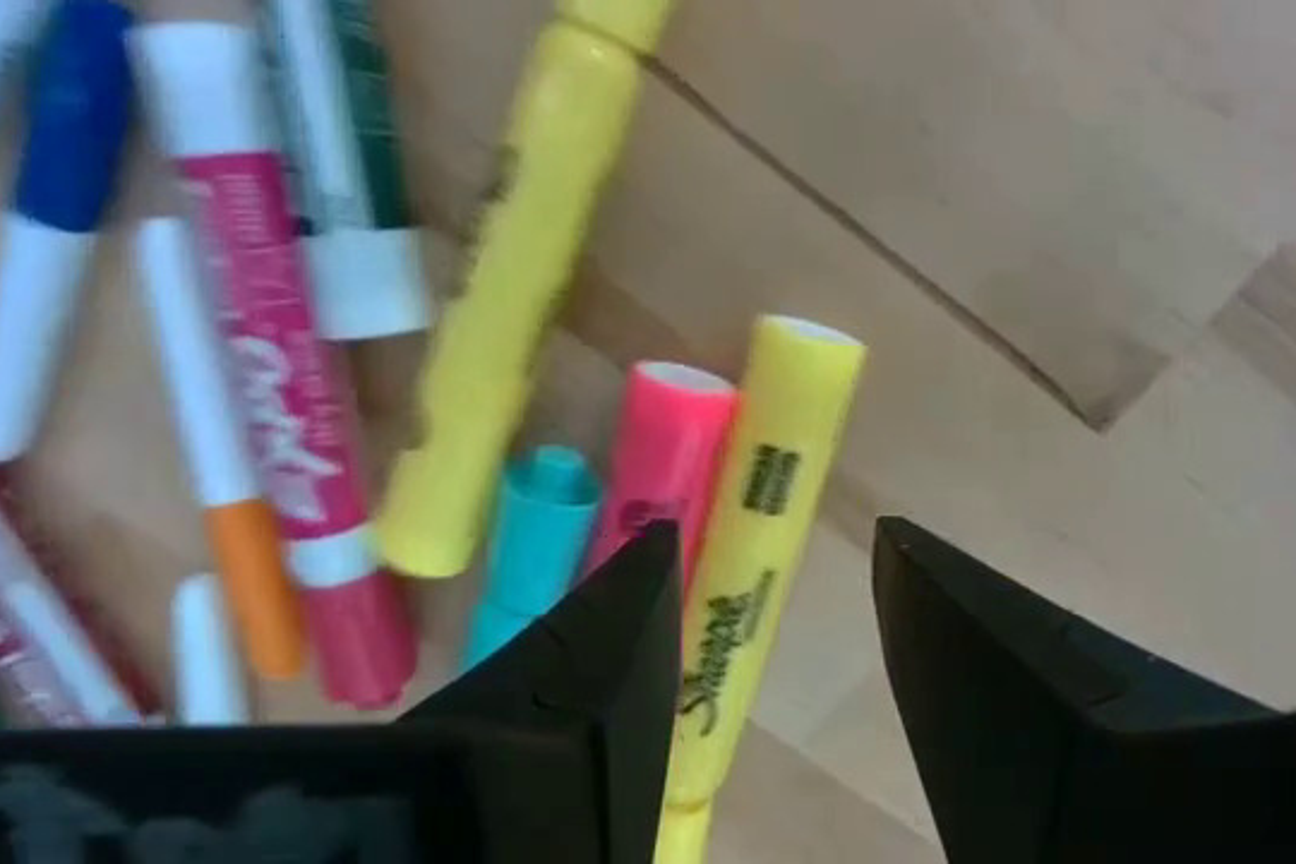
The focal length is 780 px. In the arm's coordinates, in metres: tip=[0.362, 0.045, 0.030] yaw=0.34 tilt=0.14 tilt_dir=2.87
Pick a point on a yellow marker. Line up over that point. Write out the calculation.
Yellow marker: at (781, 433)
Spot straight below the gripper: (795, 497)
Offset right in the picture ≈ -0.002 m
Offset up in the picture ≈ 0.011 m
Picture right, in the arm's axes = (cos(yaw), sin(yaw)) = (cos(0.34), sin(0.34)) = (0.943, 0.333)
Picture up, in the arm's axes = (-sin(yaw), cos(yaw)) = (-0.333, 0.943)
Move = offset right × picture right + offset up × picture up = -0.002 × (0.943, 0.333) + 0.011 × (-0.333, 0.943) = (-0.006, 0.010) m
Goal = tip + move = (0.362, 0.045) + (-0.006, 0.010) = (0.356, 0.055) m
Distance to move = √((-0.006)² + 0.010²) = 0.012 m
Lined up before the move (within 0.02 m)? 0.012 < 0.02, so yes
